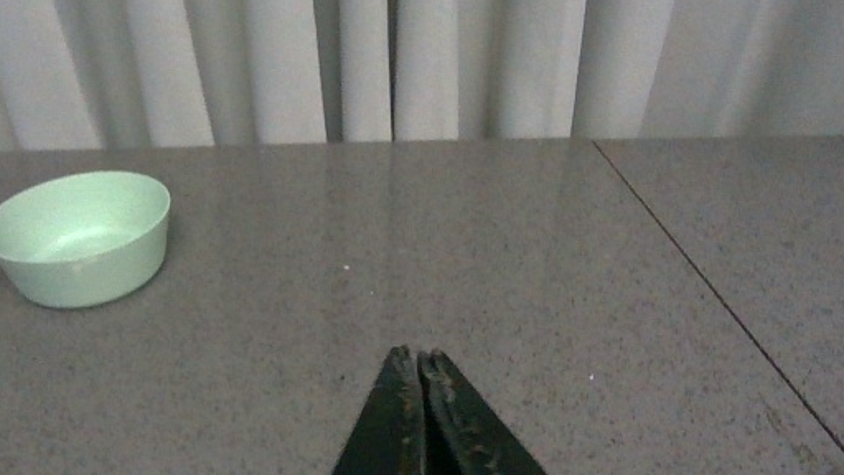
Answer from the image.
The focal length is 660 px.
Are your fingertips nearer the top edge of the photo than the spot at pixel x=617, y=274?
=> no
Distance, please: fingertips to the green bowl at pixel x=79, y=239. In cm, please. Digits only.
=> 42.7
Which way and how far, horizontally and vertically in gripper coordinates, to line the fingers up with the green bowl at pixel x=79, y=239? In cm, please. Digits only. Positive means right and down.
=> -19.9, 18.6
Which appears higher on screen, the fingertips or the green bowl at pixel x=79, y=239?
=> the green bowl at pixel x=79, y=239
